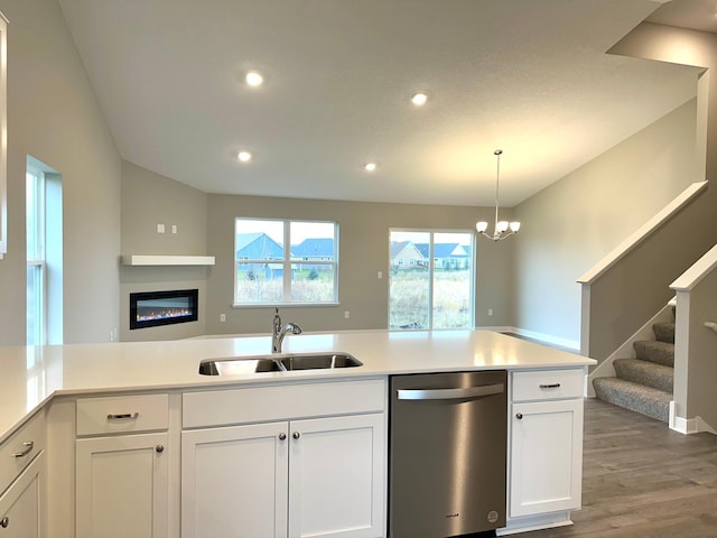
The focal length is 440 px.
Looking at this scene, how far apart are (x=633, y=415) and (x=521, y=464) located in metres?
2.56

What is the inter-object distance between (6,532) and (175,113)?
14.0ft

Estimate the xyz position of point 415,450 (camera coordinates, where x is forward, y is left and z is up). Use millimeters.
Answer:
(1946, -250, -800)

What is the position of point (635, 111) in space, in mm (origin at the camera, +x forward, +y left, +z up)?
(5426, -3419, 1941)

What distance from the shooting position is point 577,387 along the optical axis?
2150 mm

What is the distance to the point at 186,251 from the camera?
21.4 ft

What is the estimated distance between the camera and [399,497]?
6.39 ft

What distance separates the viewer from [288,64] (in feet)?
13.1

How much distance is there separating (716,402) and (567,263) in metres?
3.69

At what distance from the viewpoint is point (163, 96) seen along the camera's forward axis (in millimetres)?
4352

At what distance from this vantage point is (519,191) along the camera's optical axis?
7.62 meters

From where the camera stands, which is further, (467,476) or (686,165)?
(686,165)

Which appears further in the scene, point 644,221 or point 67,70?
point 644,221

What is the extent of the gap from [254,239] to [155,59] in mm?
3652

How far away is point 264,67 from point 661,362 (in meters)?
4.72

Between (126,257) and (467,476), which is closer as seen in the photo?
(467,476)

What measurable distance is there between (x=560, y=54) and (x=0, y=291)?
4855 mm

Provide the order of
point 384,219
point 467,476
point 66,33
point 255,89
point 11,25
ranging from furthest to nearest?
point 384,219
point 255,89
point 66,33
point 11,25
point 467,476

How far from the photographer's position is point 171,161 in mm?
5723

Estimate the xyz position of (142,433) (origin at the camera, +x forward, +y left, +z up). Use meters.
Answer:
(1.66, 0.81, -0.62)

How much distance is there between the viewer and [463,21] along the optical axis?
369 centimetres

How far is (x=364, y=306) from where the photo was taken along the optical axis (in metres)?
7.68

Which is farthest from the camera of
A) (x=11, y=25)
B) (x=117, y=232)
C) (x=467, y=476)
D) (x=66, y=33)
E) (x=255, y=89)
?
(x=117, y=232)
